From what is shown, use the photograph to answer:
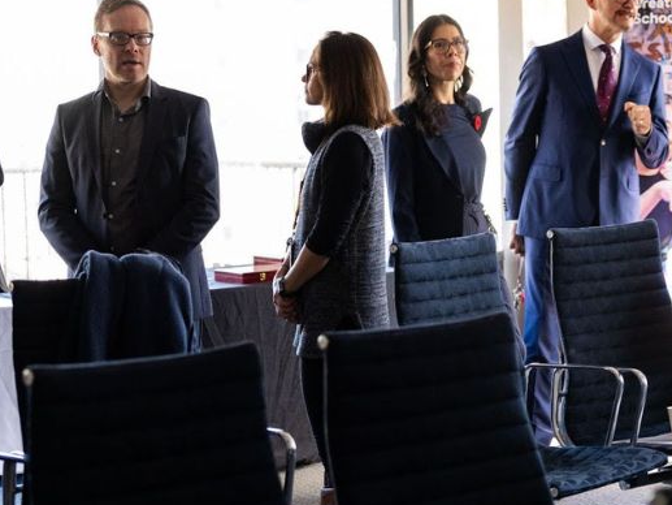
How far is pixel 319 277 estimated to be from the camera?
4164 mm

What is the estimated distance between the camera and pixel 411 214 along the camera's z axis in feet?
17.1

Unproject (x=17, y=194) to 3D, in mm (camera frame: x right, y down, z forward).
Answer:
(-1593, -289, 7804)

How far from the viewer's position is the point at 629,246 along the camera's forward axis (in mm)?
4713

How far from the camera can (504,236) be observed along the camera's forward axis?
27.5 ft

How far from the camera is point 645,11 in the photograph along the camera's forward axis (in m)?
7.27

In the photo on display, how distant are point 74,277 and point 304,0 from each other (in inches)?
185

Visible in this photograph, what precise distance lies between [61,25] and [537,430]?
329cm

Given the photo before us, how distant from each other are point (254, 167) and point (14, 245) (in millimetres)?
1396

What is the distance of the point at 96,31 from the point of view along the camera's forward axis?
4.59 m

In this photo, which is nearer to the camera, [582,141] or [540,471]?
[540,471]

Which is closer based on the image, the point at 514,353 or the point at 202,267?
the point at 514,353

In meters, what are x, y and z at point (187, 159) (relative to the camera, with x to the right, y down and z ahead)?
(-0.43, -0.27, 4.58)

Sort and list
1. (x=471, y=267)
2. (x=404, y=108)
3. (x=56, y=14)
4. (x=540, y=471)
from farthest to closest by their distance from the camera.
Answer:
(x=56, y=14) → (x=404, y=108) → (x=471, y=267) → (x=540, y=471)

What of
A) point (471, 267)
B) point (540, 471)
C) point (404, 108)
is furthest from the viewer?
point (404, 108)

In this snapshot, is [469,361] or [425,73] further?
[425,73]

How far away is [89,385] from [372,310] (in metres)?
1.66

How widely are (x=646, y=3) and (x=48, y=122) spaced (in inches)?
118

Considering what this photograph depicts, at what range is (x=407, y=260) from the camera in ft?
13.9

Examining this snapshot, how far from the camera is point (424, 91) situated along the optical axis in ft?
17.1

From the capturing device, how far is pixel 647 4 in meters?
7.28

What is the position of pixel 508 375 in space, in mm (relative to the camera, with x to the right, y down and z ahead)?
(335, 238, 3054)

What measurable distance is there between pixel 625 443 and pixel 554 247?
1.95 feet
